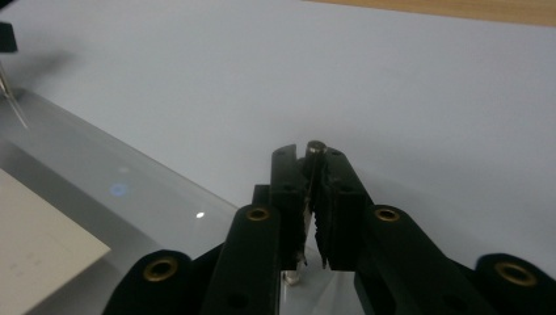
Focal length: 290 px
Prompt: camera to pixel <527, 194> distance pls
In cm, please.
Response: 12.4 cm or so.

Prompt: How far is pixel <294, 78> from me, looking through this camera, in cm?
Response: The camera is 19.7 cm from pixel <294, 78>.

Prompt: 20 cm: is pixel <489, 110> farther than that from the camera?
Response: No.

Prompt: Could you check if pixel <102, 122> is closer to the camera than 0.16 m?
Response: No.

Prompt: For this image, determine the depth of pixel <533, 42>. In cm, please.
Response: Around 16.5 cm.

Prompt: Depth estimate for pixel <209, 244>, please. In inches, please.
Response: I'd say 5.7 in.

